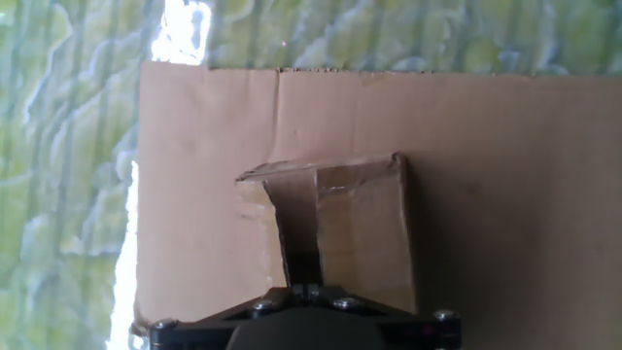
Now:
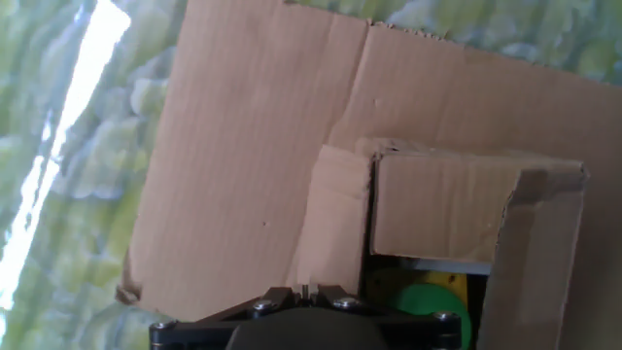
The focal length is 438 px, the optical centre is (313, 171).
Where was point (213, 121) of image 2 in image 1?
[176, 174]
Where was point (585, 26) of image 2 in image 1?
[462, 29]
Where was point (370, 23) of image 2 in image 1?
[279, 71]
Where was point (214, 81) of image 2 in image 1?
[171, 143]
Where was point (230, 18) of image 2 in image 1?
[174, 92]
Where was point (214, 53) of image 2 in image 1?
[167, 122]
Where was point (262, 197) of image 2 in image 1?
[224, 229]
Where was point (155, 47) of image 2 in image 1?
[126, 126]
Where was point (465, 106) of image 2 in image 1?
[371, 120]
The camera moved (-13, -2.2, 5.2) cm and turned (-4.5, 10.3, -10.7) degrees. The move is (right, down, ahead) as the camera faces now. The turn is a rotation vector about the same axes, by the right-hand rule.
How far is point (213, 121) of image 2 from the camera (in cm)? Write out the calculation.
Match in image 1: (176, 174)
Lens distortion: small
With the camera's turn undone = (176, 174) rotated by (4.5, -10.3, 10.7) degrees = (88, 103)
Parallax in x = 88 - 213 = -125 px
Pixels from centre = 88 - 313 = -225 px
Depth = (focal length · move right - pixels from centre · move ahead) / parallax = (438 · (-13) - (-225) · 5.2) / (-125) = (-5694 - (-1170)) / (-125) = -4524 / (-125) = 36.2 cm
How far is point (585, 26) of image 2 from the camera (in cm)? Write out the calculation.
Match in image 1: (462, 29)
Lens distortion: small
With the camera's turn undone = (462, 29) rotated by (4.5, -10.3, 10.7) degrees = (407, 21)
Parallax in x = 407 - 585 = -178 px
Pixels from centre = 407 - 313 = 94 px
Depth = (focal length · move right - pixels from centre · move ahead) / parallax = (438 · (-13) - 94 · 5.2) / (-178) = (-5694 - 488.8) / (-178) = -6182.8 / (-178) = 34.7 cm
